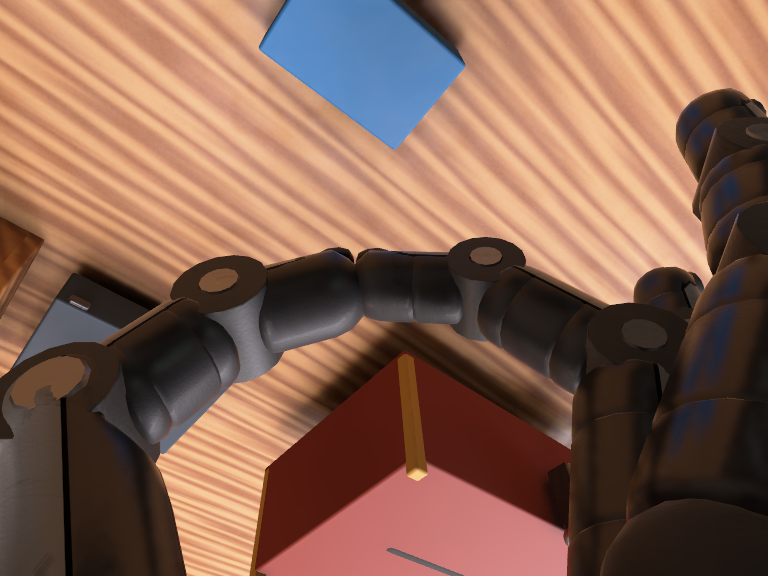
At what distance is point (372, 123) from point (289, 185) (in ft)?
0.265

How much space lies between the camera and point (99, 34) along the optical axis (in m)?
0.295

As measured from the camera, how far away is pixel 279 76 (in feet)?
1.023

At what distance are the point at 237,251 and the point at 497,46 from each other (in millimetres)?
214

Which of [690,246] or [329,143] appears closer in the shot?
[329,143]

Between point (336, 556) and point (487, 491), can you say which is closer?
point (487, 491)

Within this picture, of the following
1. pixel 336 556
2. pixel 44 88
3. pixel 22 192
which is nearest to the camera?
pixel 44 88

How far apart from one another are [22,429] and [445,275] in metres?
0.076

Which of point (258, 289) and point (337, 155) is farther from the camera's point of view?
point (337, 155)

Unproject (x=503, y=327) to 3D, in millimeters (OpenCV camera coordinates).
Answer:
(23, 7, 103)

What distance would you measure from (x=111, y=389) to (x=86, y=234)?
329 mm

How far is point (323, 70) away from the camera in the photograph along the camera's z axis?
0.282m

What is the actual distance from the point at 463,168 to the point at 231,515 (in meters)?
0.459

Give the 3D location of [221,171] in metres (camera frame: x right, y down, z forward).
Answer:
(-0.103, -0.074, 0.346)

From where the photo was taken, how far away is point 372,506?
1.132 feet

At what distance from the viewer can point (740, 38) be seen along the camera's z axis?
310mm

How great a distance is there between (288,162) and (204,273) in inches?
9.68

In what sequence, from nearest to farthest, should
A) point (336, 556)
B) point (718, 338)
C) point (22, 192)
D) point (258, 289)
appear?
1. point (718, 338)
2. point (258, 289)
3. point (22, 192)
4. point (336, 556)

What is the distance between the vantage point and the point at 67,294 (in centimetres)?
35.4

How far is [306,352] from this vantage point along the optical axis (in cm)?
44.7

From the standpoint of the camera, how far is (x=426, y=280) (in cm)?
11.1

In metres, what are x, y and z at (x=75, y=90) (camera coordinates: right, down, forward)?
(-0.177, -0.113, 0.312)

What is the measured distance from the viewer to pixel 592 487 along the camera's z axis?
7.2 centimetres
